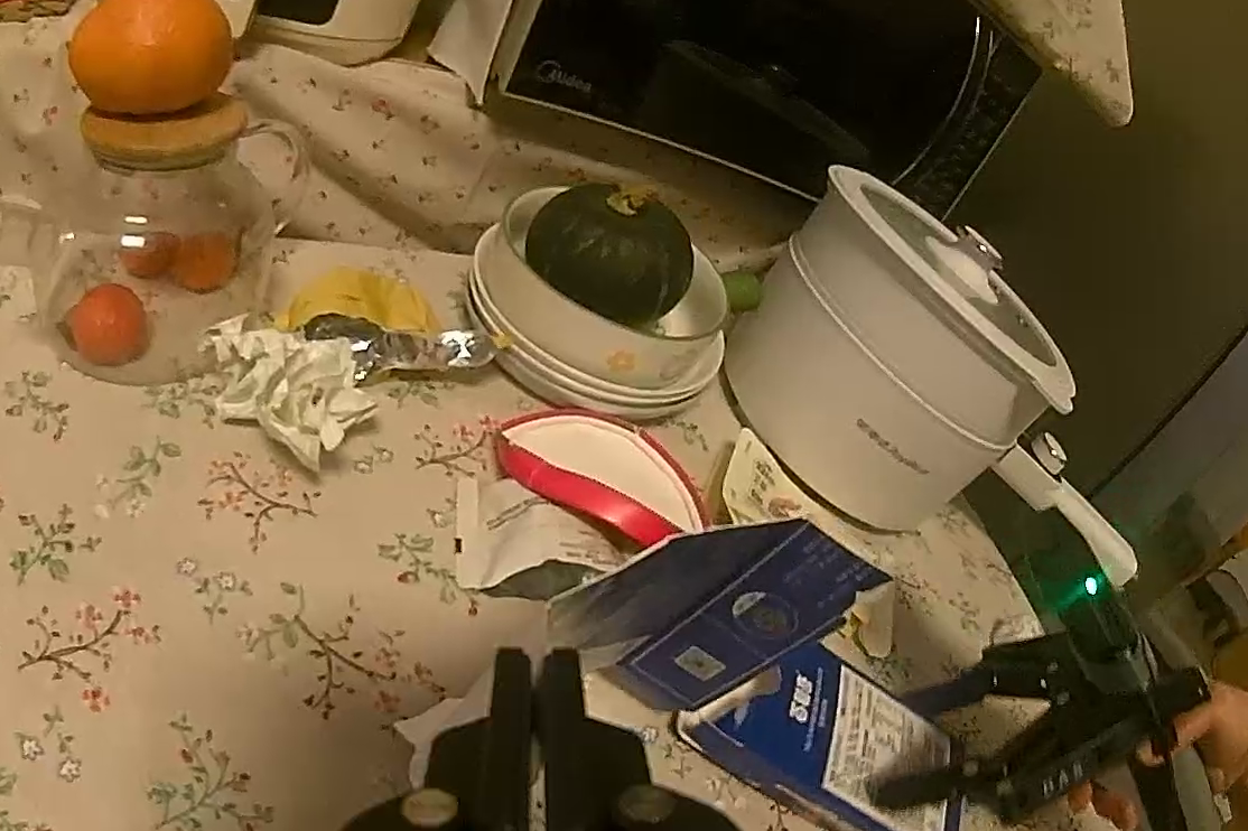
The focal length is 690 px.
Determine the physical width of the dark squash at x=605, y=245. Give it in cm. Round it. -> 10 cm.
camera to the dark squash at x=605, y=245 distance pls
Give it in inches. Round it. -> 14 in.
